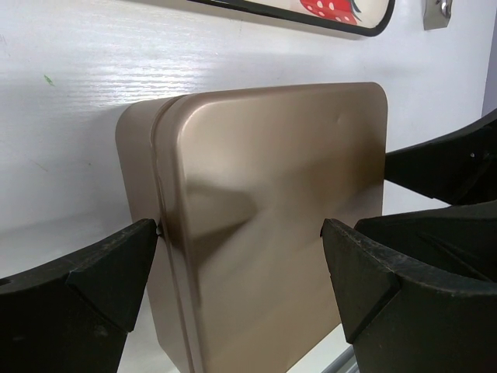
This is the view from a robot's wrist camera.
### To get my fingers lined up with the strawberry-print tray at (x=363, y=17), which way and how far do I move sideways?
Right: 0.115 metres.

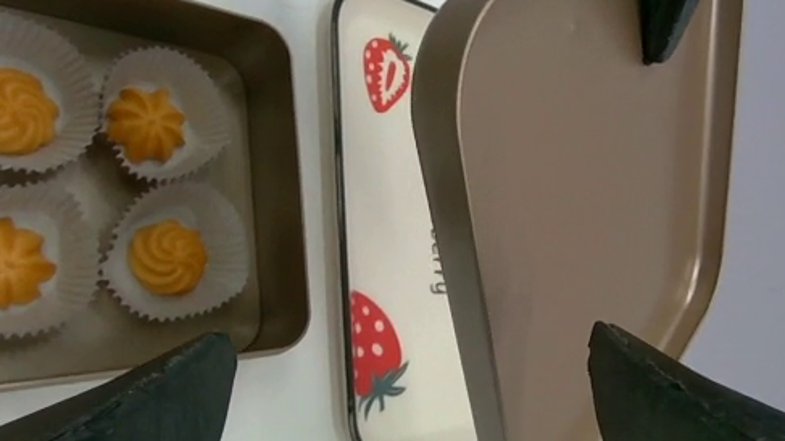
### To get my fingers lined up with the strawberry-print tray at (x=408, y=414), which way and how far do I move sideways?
Left: 0.011 metres.

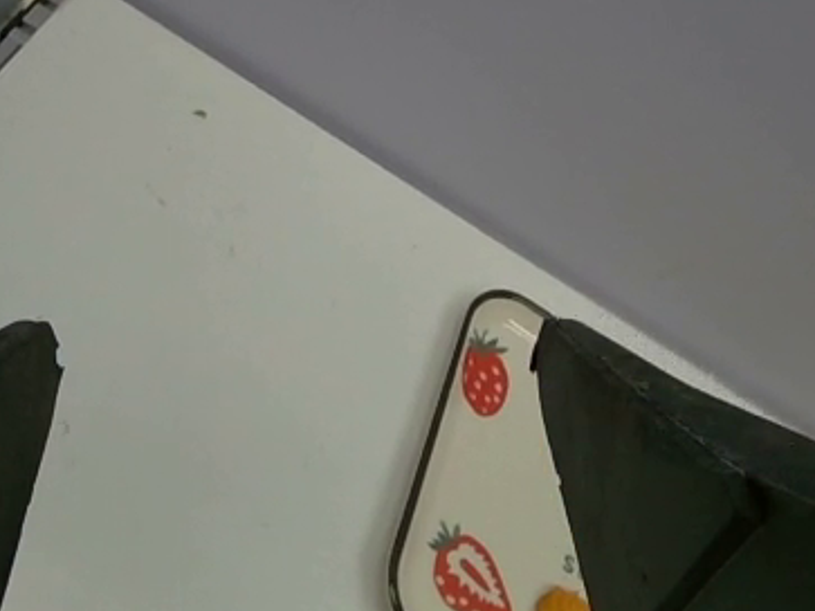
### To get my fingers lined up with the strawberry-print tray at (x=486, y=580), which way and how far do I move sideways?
Right: 0.101 metres.

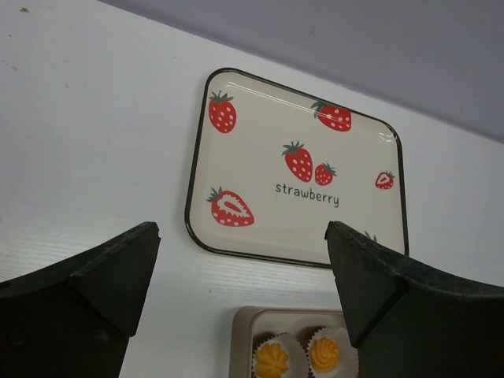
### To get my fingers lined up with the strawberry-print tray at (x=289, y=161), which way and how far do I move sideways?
Right: 0.059 metres.

